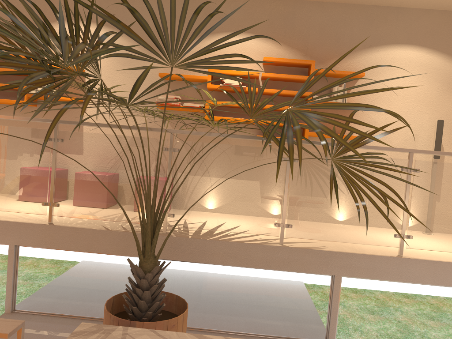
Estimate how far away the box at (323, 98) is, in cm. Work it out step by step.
Opposite edges: (313, 98), (335, 100)
True size ≈ 25.2 cm
Apparent size = √((335 - 313)² + (100 - 98)²) = 22 px
Focal length ≈ 390 px
Depth = focal length · true size / apparent size = 390 · 25.2 / 22 = 446.7 cm
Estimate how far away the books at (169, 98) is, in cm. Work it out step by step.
Opposite edges: (158, 98), (181, 97)
True size ≈ 26.6 cm
Apparent size = √((181 - 158)² + (98 - 97)²) = 23 px
Depth = focal length · true size / apparent size = 390 · 26.6 / 23 = 451.0 cm
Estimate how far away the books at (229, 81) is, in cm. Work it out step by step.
Opposite edges: (219, 79), (242, 82)
True size ≈ 26.2 cm
Apparent size = √((242 - 219)² + (82 - 79)²) = 23 px
Depth = focal length · true size / apparent size = 390 · 26.2 / 23 = 444.3 cm
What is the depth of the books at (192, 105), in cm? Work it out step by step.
Opposite edges: (183, 104), (203, 106)
True size ≈ 23.3 cm
Apparent size = √((203 - 183)² + (106 - 104)²) = 20 px
Depth = focal length · true size / apparent size = 390 · 23.3 / 20 = 454.4 cm
